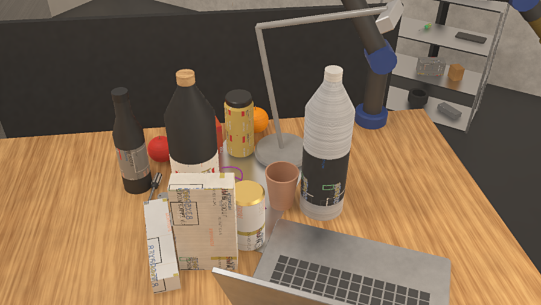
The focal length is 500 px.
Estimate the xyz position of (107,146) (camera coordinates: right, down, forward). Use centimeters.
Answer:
(-38.4, -1.4, 117.4)

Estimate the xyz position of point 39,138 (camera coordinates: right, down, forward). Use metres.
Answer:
(-0.556, -0.034, 1.199)

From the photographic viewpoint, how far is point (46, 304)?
82.8 centimetres

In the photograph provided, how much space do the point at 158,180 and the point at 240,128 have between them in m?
0.21

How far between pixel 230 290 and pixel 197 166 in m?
0.26

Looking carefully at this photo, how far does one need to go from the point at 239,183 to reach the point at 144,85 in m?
0.70

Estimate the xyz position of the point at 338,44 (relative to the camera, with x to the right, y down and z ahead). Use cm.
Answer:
(20.0, -31.7, 146.7)

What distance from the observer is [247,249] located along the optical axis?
0.91m

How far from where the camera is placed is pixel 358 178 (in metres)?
1.09

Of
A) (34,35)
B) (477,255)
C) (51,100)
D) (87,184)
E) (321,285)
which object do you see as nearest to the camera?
(321,285)

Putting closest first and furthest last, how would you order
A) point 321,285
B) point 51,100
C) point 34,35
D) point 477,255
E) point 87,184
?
point 321,285 → point 477,255 → point 87,184 → point 34,35 → point 51,100

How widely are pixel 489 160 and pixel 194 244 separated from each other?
6.457 ft

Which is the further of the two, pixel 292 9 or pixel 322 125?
pixel 292 9

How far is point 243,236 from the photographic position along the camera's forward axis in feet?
2.93

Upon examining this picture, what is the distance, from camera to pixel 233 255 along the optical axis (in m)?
0.86

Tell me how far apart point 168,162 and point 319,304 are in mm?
616

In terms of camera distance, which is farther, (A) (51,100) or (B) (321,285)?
(A) (51,100)

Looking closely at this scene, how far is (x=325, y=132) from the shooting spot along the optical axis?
0.86 m

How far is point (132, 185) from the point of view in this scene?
1.03 meters

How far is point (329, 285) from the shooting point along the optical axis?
2.770 ft

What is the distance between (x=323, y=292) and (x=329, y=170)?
0.21 metres

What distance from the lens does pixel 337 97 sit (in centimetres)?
83.8
